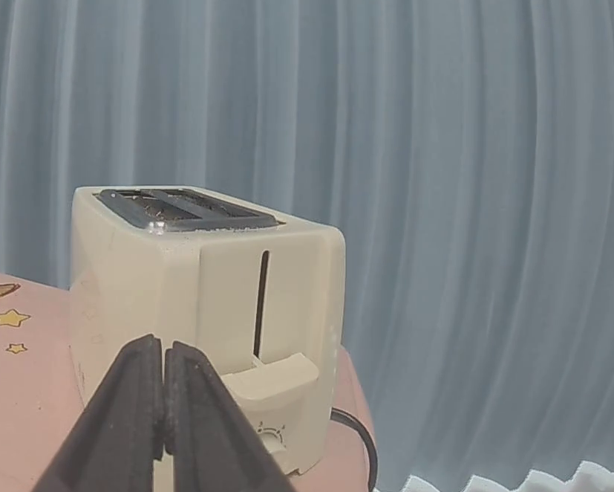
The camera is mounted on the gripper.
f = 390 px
More than 0.38 meters between the camera and point (15, 404)? True or false?
Answer: false
Give the depth of the toaster near (152, 272) relative to the camera. Give it in metres. Round it. Reply in plain English.
Answer: Depth: 0.16 meters.
Which is further off, point (295, 464) or point (451, 186)? Reply in plain English.
Answer: Point (451, 186) is further away.
I'd like the distance from the camera to point (284, 94). Give it in metres. Round it. Reply in plain English.
Answer: Approximately 0.82 meters.
For this image, determine the depth of point (368, 204). Give it in metres. Round it. Reply in plain English.
Answer: The depth is 0.89 meters.
Determine whether point (275, 134) is positioned at a distance of less than 1 meter from the camera. True or false?
Answer: true
